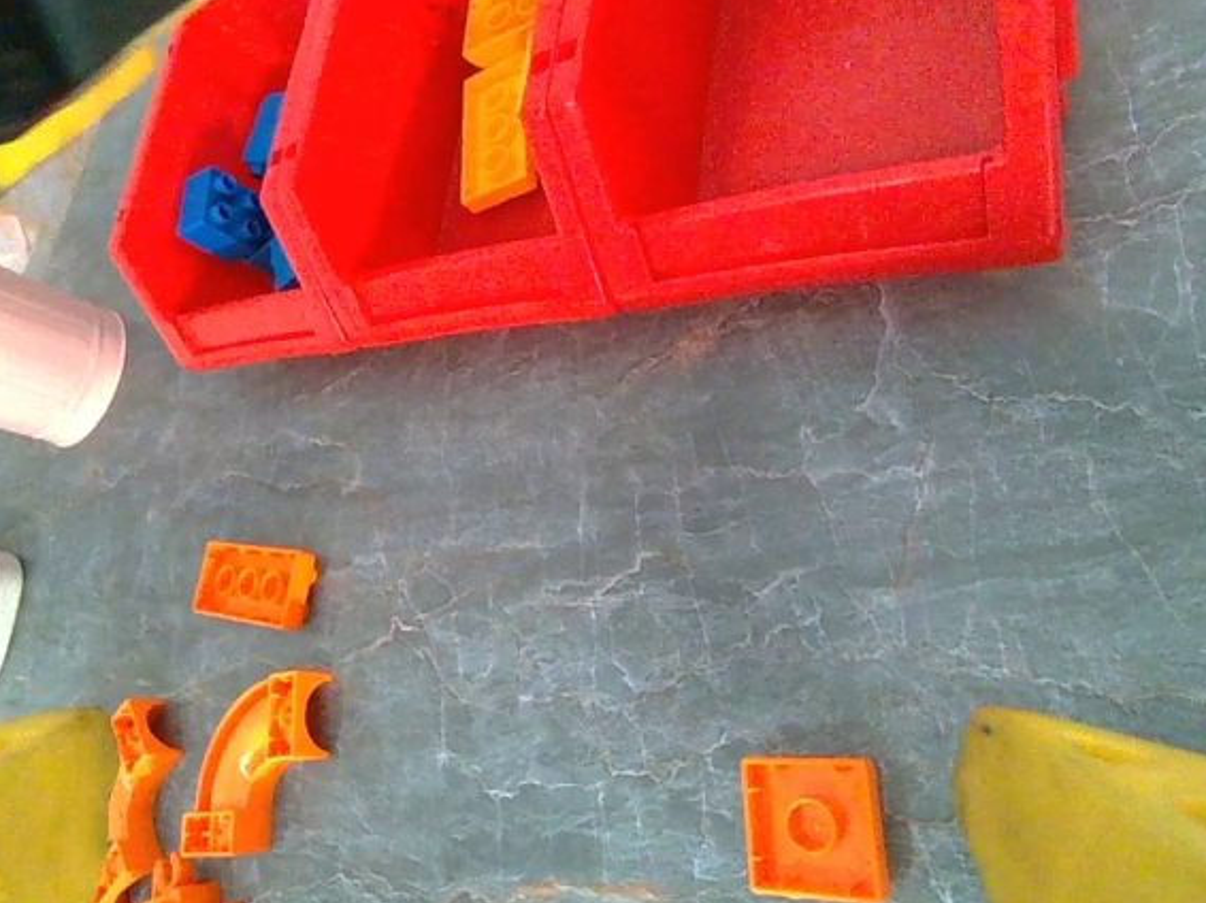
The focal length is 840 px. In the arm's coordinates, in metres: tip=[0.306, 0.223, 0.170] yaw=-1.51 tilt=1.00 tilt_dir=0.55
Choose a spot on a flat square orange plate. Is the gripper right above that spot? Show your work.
Flat square orange plate: at (815, 829)
Going straight down, the gripper lands at: (890, 760)
Offset right in the image ≈ -0.018 m
Offset up in the image ≈ -0.016 m
Image right, in the arm's axes = (cos(yaw), sin(yaw)) = (cos(-1.51), sin(-1.51)) = (0.061, -0.998)
Image up, in the arm's axes = (-sin(yaw), cos(yaw)) = (0.998, 0.061)
Move = offset right × image right + offset up × image up = -0.018 × (0.061, -0.998) + (-0.016) × (0.998, 0.061) = (-0.017, 0.017) m
Goal = tip + move = (0.306, 0.223) + (-0.017, 0.017) = (0.289, 0.240) m
Length of the move = √((-0.017)² + 0.017²) = 0.024 m
Lined up (within 0.02 m)? 0.024 ≥ 0.02, so no
